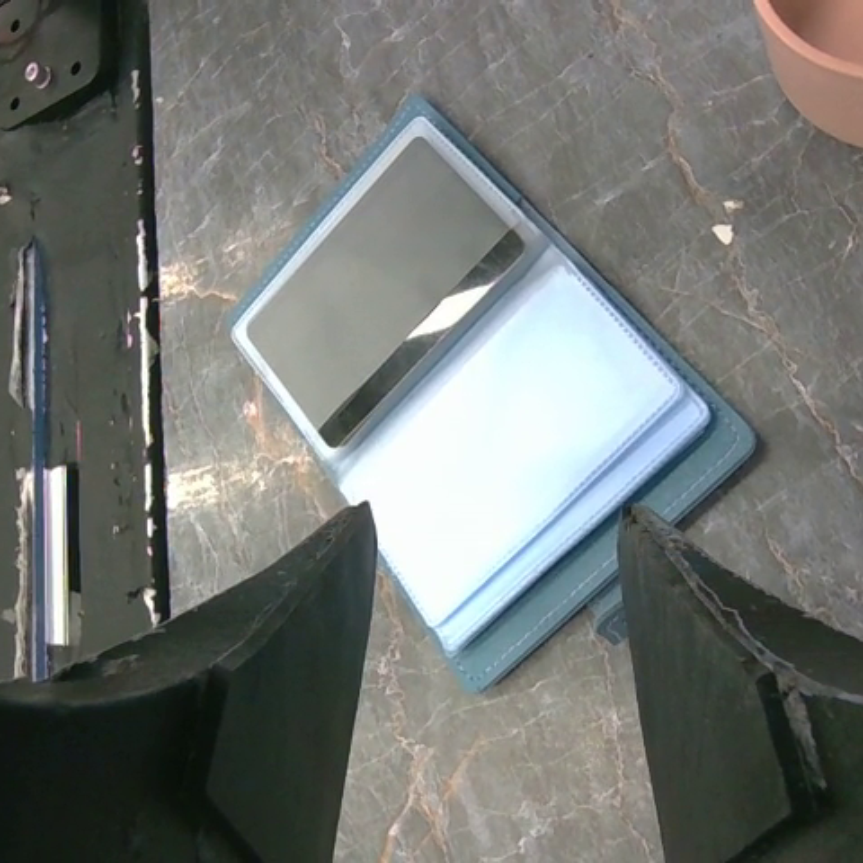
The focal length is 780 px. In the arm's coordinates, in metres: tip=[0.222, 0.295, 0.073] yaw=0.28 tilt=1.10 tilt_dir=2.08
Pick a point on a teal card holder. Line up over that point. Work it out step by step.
Teal card holder: at (500, 385)
Going straight down, the gripper lands at: (584, 532)
Offset right in the image ≈ -0.024 m
Offset up in the image ≈ 0.041 m
Image right, in the arm's axes = (cos(yaw), sin(yaw)) = (cos(0.28), sin(0.28)) = (0.961, 0.276)
Image up, in the arm's axes = (-sin(yaw), cos(yaw)) = (-0.276, 0.961)
Move = offset right × image right + offset up × image up = -0.024 × (0.961, 0.276) + 0.041 × (-0.276, 0.961) = (-0.034, 0.033) m
Target = tip + move = (0.222, 0.295) + (-0.034, 0.033) = (0.188, 0.328) m
Distance to move = √((-0.034)² + 0.033²) = 0.047 m
Lined up before moving (within 0.02 m)? 0.047 ≥ 0.02, so no
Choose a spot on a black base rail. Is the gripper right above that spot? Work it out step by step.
Black base rail: at (60, 360)
Going straight down, the gripper lands at: (584, 532)
Offset right in the image ≈ -0.227 m
Offset up in the image ≈ 0.074 m
Image right, in the arm's axes = (cos(yaw), sin(yaw)) = (cos(0.28), sin(0.28)) = (0.961, 0.276)
Image up, in the arm's axes = (-sin(yaw), cos(yaw)) = (-0.276, 0.961)
Move = offset right × image right + offset up × image up = -0.227 × (0.961, 0.276) + 0.074 × (-0.276, 0.961) = (-0.239, 0.008) m
Target = tip + move = (0.222, 0.295) + (-0.239, 0.008) = (-0.017, 0.303) m
Distance to move = √((-0.239)² + 0.008²) = 0.239 m
Lined up (within 0.02 m)? 0.239 ≥ 0.02, so no
